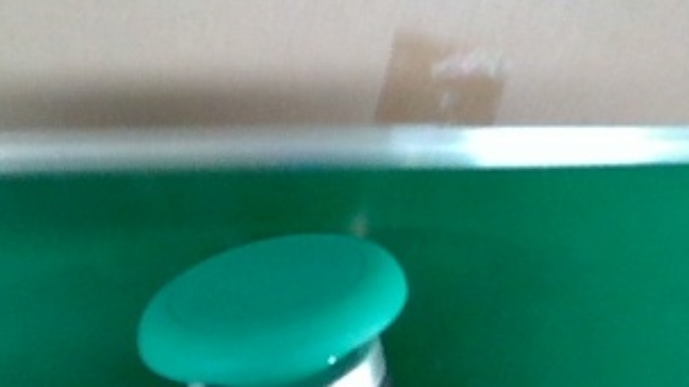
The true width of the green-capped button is 37 mm.
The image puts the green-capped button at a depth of 118 mm.
